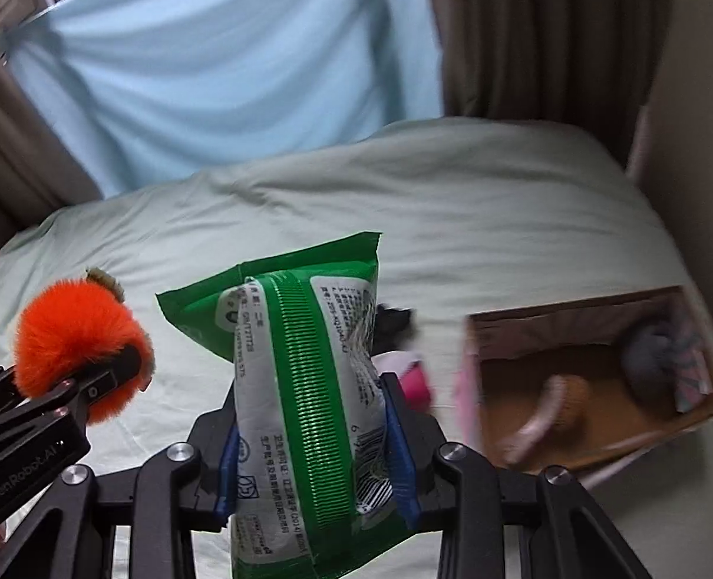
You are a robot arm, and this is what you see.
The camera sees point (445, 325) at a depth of 46.4 centimeters.
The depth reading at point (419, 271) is 52.0 centimeters.
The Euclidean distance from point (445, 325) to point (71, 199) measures 117.0 centimeters.
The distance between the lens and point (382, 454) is 8.6 centimeters.
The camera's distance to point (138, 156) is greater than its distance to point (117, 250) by 27.9 centimeters.
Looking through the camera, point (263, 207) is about 67.0 centimeters away.
